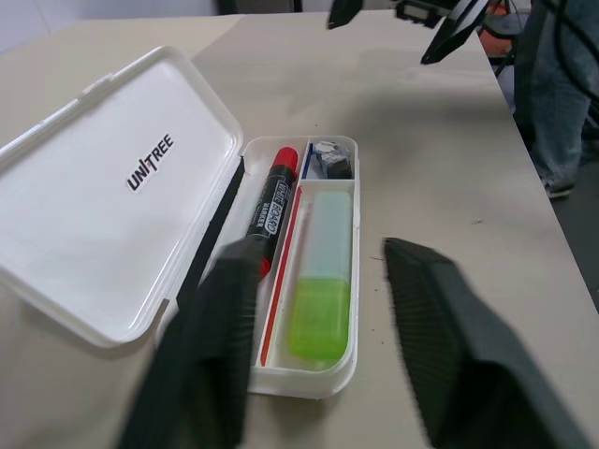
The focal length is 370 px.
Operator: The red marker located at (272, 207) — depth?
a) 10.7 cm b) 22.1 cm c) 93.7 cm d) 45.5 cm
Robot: b) 22.1 cm
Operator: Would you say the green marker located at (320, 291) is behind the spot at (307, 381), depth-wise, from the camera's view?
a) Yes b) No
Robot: a) Yes
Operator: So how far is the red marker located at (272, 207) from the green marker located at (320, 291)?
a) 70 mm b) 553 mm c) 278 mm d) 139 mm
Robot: a) 70 mm
